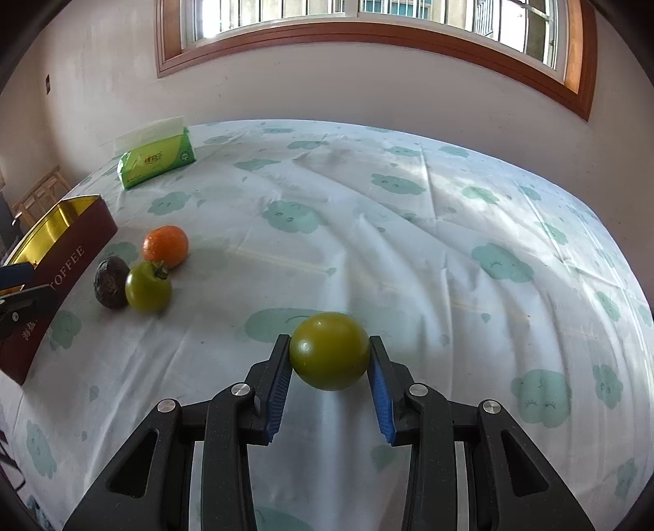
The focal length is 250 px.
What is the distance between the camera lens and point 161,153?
292mm

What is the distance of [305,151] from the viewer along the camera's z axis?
340mm

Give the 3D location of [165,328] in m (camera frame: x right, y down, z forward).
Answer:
(-0.110, 0.035, 0.142)

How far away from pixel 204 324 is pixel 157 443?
0.351 feet

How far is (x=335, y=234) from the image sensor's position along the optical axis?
0.207 m

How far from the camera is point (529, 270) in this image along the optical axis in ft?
0.598

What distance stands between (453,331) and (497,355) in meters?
0.037

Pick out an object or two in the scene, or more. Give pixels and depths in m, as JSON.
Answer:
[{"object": "green tomato", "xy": [329, 351], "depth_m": 0.096}, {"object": "table", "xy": [409, 244], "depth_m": 0.199}]

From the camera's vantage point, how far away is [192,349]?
0.134m

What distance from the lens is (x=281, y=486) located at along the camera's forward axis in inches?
3.41

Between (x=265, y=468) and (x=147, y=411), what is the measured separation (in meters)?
0.077

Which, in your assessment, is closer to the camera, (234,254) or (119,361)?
(119,361)

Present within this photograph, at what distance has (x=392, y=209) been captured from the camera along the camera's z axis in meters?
0.237

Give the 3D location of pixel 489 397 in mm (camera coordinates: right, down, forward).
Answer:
(95, 71, 113)

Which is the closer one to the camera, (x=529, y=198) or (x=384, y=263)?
(x=384, y=263)

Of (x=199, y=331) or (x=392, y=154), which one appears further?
(x=392, y=154)

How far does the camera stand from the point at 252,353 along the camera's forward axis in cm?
13.6

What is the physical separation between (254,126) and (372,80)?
0.364m
